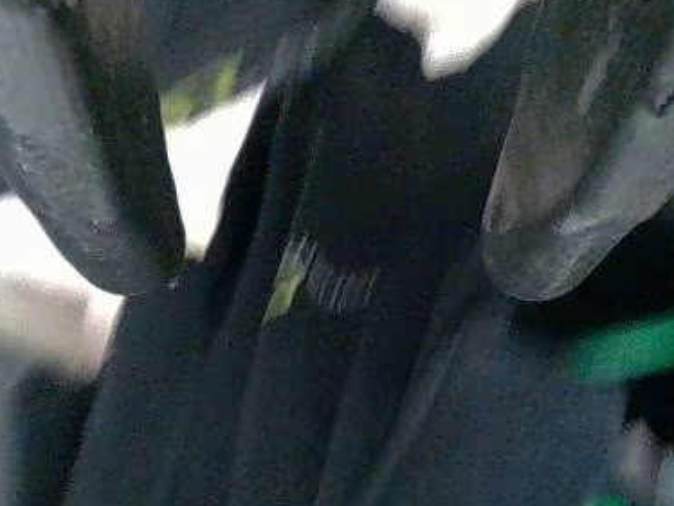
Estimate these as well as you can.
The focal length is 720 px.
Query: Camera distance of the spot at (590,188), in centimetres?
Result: 7.4 cm or so.
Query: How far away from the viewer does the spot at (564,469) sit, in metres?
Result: About 0.114 m.
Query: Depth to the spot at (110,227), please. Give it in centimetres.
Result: 7.8 cm or so.
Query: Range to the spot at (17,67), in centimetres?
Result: About 6.1 cm from the camera.
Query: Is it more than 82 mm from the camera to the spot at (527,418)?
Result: yes
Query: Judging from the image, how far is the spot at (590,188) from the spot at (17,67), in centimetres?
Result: About 5.5 cm, straight-line.
